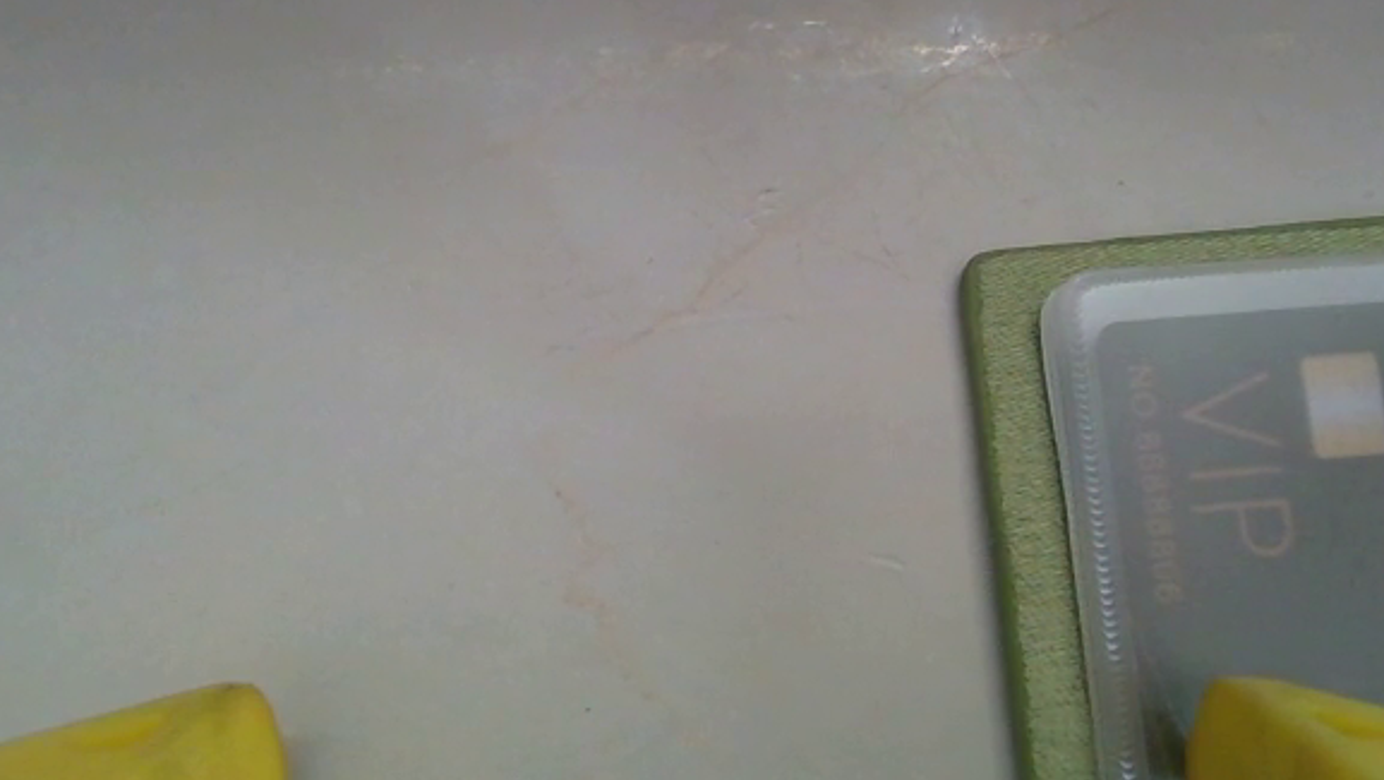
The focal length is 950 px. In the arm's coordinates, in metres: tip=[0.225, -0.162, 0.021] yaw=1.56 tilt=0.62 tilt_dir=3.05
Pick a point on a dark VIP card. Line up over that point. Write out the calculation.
Dark VIP card: pixel (1294, 500)
Spot straight below the gripper: (726, 714)
Gap right in the image ~ 0.058 m
Gap up in the image ~ 0.022 m
Image right, in the arm's axes = (cos(yaw), sin(yaw)) = (cos(1.56), sin(1.56)) = (0.011, 1.000)
Image up, in the arm's axes = (-sin(yaw), cos(yaw)) = (-1.000, 0.011)
Move = gap right * image right + gap up * image up = 0.058 * (0.011, 1.000) + 0.022 * (-1.000, 0.011) = (-0.021, 0.058) m
Goal = tip + move = (0.225, -0.162) + (-0.021, 0.058) = (0.204, -0.104) m
Distance to move = sqrt((-0.021)**2 + 0.058**2) = 0.062 m
Lined up already (within 0.02 m)? 0.062 >= 0.02, so no
